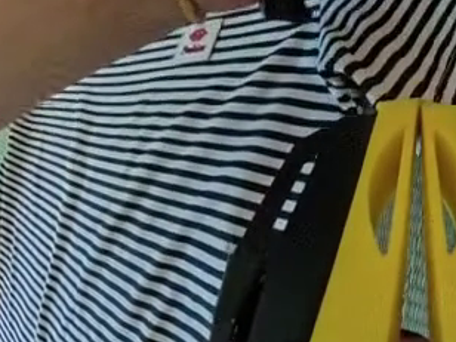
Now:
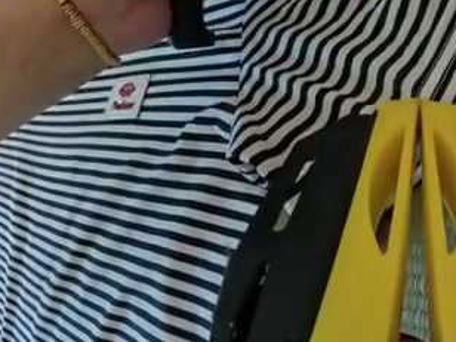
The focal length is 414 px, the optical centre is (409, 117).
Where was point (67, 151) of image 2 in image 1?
[131, 98]
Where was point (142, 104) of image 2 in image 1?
[214, 47]
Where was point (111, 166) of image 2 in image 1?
[178, 107]
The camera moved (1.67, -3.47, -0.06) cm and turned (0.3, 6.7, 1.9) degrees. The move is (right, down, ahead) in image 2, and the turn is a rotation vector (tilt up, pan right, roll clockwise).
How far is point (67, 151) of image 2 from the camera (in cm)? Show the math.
In image 1: (131, 98)
Lens distortion: too large to triangulate
Depth ~ 27.7 cm
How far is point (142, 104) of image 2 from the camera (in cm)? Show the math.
In image 1: (214, 47)
Lens distortion: too large to triangulate
Depth ~ 26.1 cm
